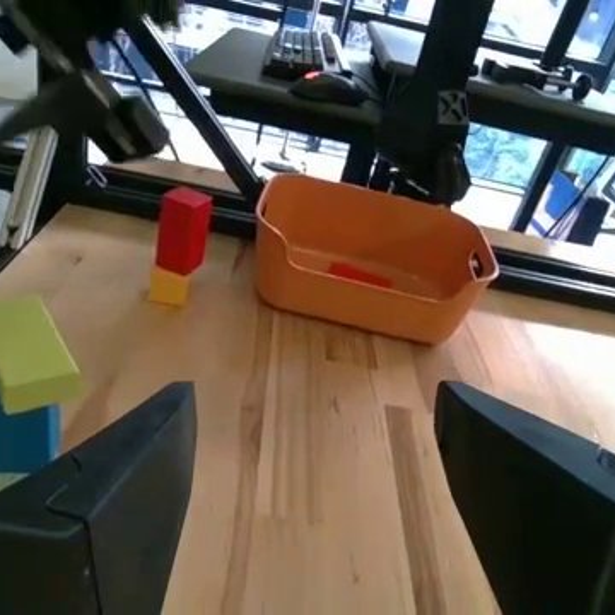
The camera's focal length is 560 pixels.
1. Which direction, left or right, should a viewer glance to move from the red block at <185, 204> over to the lime-green bar in this picture?
Left
2. If a sideways scanning beam hits the red block at <185, 204> after the blue block at <23, 436>, is it travelling toward the left or right?
Right
3. Would the lime-green bar be cut away before the middle if you cropped the photo bit by bit from its right side?
No
4. If this picture were rotated 90 degrees clockwise, which of the red block at <185, 204> or the blue block at <23, 436> would be further left?
The blue block
5. Sliding the camera sideways to get the blue block at <23, 436> out of the shot quickest, which way should it move, left or right?
Right
6. Pulled directly away from the camera, would the red block at <185, 204> lead the way ahead of the lime-green bar?
Yes
